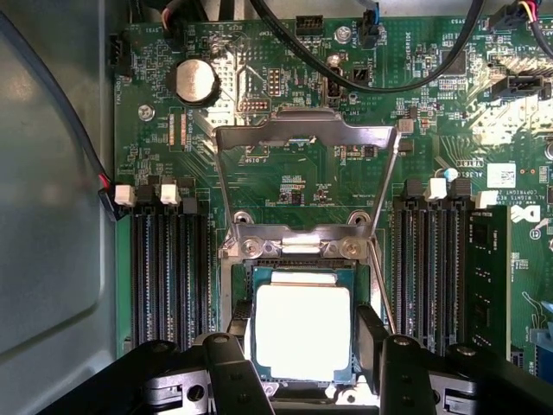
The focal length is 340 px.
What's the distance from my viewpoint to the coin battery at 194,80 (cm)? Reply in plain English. Looking through the camera, the coin battery at 194,80 is about 15.8cm away.
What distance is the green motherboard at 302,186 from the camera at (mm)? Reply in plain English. The green motherboard at 302,186 lies at roughly 162mm from the camera.
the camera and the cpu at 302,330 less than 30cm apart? Yes
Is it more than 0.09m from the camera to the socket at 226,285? Yes
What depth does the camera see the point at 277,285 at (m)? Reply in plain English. The camera is separated from the point at 277,285 by 0.155m.
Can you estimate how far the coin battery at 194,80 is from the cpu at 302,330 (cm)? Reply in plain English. From the cpu at 302,330 to the coin battery at 194,80 it is 12.5cm.
